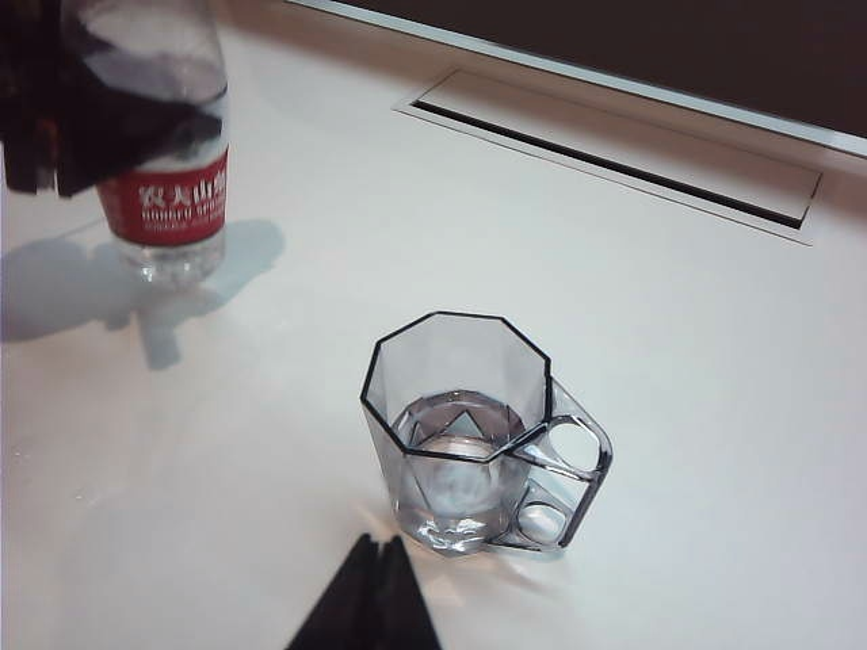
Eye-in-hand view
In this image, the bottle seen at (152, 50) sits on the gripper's left.
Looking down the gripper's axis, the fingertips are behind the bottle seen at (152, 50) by 0.246 m.
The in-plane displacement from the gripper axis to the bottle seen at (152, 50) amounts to 0.130 m left and 0.039 m up.
